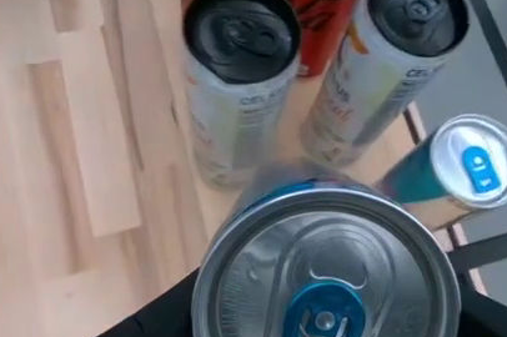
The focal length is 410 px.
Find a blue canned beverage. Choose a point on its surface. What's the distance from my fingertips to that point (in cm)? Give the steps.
Where the fingertips would meet: pixel (317, 278), depth ≈ 10.9 cm
Blue canned beverage: pixel (458, 177), depth ≈ 20.4 cm
Forward = object depth − fingertip depth = 20.4 − 10.9 = 9.5 cm
Right of the fingertips ≈ 8.1 cm
Down from the fingertips ≈ -3.5 cm
Distance = √(forward² + right² + down²) = √(9.5² + 8.1² + (-3.5)²) = 13.0 cm
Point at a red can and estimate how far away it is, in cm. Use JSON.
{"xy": [334, 6], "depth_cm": 26.7}
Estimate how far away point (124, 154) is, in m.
0.36
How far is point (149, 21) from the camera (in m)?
0.40
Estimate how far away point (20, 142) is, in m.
0.35
